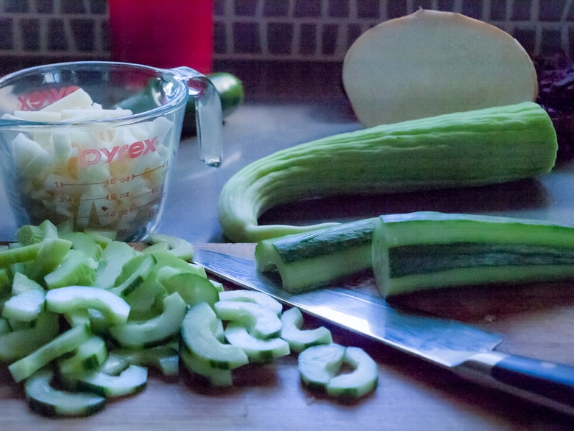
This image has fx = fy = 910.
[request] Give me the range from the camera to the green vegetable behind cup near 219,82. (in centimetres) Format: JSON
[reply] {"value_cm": 72.6}
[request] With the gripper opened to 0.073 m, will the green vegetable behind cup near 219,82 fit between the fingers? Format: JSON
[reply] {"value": true}
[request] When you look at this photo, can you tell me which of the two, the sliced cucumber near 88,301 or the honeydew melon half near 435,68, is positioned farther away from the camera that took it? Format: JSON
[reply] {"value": "honeydew melon half"}
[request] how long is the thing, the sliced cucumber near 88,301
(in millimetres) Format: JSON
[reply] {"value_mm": 42}
